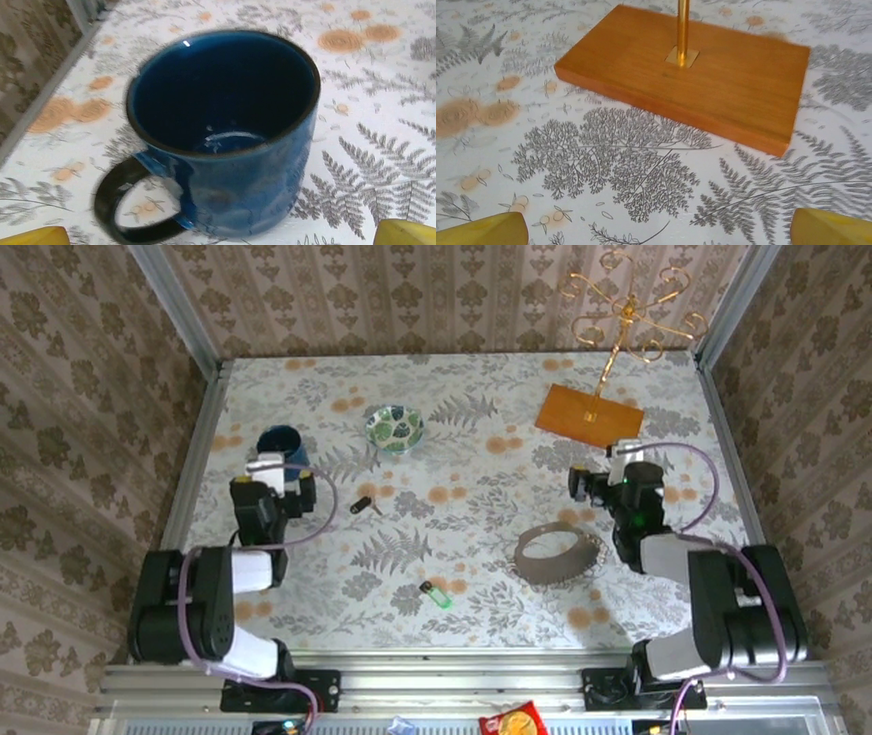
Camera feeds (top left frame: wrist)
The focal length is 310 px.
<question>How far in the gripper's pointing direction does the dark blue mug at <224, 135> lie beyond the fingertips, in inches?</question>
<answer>4.7</answer>
